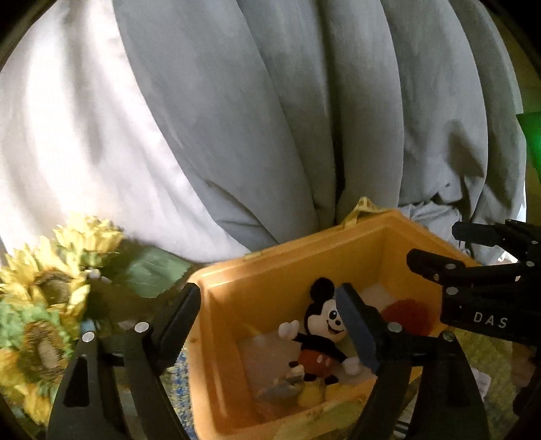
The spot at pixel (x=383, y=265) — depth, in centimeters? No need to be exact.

29 centimeters

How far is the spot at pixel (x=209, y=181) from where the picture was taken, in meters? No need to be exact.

0.27 meters

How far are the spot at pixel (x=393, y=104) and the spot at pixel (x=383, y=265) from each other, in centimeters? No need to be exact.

24 centimeters

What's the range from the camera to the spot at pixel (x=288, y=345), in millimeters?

260 millimeters

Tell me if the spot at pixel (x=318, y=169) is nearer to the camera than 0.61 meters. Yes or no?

yes

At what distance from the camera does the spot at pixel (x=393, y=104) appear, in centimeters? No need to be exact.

19 centimeters

